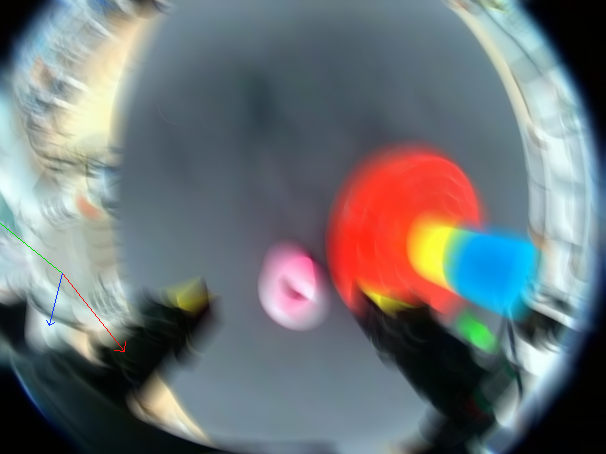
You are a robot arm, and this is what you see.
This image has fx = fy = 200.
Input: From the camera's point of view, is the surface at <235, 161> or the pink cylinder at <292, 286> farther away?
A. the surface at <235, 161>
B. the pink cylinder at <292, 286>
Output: A. the surface at <235, 161>
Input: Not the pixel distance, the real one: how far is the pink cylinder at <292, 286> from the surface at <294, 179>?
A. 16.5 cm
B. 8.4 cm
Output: B. 8.4 cm
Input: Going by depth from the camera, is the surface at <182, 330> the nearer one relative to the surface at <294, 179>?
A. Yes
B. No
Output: A. Yes
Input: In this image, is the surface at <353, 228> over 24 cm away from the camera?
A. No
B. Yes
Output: A. No
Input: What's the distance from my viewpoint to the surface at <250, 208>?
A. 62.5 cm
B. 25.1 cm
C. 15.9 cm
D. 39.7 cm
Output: C. 15.9 cm
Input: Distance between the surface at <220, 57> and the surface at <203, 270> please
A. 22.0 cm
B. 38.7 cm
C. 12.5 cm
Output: A. 22.0 cm
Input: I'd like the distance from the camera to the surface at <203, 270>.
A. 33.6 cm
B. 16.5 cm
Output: B. 16.5 cm
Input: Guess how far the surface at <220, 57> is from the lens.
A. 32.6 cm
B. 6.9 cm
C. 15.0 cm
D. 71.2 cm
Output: C. 15.0 cm
